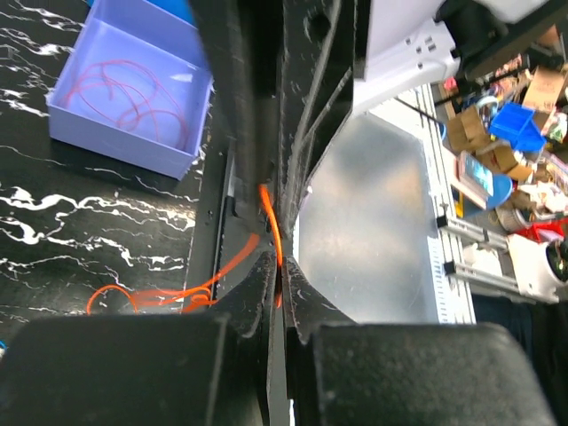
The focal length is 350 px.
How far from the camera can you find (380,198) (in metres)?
0.720

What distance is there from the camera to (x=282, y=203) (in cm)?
14.1

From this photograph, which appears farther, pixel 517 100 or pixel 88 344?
pixel 517 100

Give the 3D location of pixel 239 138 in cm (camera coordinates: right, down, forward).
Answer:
(-1.8, -3.0, 13.4)

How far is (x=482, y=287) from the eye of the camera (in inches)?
31.11

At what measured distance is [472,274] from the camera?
75.1cm

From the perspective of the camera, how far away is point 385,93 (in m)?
0.421

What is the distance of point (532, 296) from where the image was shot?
2.713 feet

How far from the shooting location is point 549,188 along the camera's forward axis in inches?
94.53

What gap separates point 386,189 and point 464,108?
233.8 centimetres

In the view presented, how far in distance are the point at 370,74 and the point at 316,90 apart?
0.333 meters

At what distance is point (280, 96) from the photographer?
0.423 ft

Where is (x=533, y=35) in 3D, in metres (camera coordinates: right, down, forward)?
(0.259, -0.188, 0.357)

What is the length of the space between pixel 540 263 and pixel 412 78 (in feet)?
2.286

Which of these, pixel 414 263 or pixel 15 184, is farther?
pixel 414 263

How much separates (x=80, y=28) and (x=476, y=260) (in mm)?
880

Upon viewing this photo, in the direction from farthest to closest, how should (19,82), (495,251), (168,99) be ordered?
(495,251)
(168,99)
(19,82)
